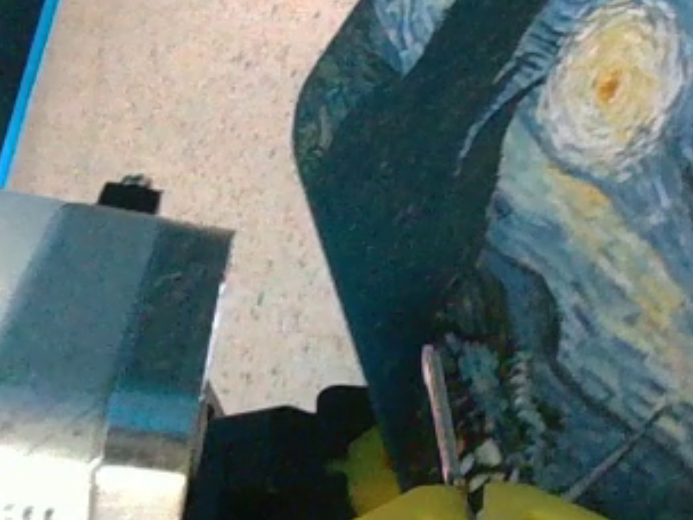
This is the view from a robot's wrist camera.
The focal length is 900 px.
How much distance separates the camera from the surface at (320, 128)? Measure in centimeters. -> Roughly 16.7 centimeters.
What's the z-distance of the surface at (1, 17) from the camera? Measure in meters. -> Roughly 0.707 meters.
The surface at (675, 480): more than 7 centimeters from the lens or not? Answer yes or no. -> Yes.
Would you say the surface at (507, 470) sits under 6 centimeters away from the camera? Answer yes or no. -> No.
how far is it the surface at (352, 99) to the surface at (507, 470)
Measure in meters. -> Roughly 0.074 meters.
